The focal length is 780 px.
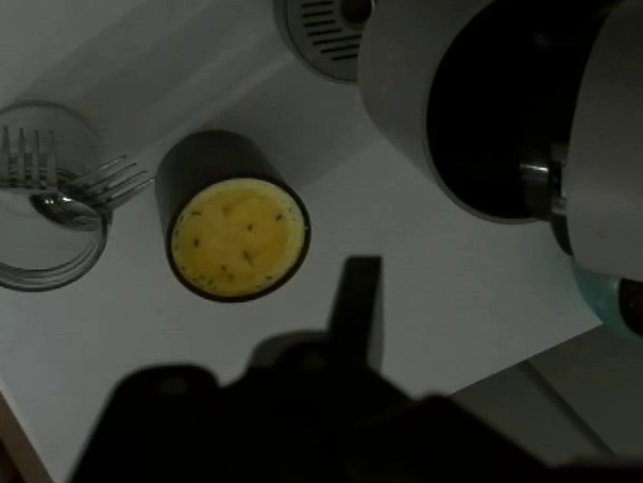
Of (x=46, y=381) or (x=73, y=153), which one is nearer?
(x=73, y=153)

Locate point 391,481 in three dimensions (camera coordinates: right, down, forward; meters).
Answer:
(0.008, 0.028, 0.092)

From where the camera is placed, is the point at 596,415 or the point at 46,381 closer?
the point at 46,381

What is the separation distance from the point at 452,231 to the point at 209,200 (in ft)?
0.83

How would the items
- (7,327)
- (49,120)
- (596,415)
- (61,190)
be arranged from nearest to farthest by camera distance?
(61,190) < (49,120) < (7,327) < (596,415)

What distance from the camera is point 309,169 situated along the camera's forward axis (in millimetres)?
612

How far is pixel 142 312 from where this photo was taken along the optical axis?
0.62 metres

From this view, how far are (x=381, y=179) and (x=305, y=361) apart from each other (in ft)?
1.72

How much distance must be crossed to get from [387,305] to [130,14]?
0.32 meters

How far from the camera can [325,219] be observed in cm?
63.5

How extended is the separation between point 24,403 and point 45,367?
0.03 m

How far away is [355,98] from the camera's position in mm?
596

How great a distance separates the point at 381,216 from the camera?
0.65 m

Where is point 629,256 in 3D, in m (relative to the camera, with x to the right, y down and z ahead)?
(0.107, 0.006, 0.260)

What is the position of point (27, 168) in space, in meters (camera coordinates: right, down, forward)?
(-0.144, -0.037, 0.420)

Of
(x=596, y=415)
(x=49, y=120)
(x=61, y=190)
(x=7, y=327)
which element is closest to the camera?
(x=61, y=190)

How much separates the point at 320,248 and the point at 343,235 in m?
0.02

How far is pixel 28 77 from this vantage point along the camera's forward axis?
53.0cm

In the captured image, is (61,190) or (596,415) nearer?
(61,190)

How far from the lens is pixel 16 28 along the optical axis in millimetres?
516

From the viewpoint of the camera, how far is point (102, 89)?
546 millimetres

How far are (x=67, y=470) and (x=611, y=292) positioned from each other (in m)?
0.45

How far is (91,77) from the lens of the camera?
54.0cm
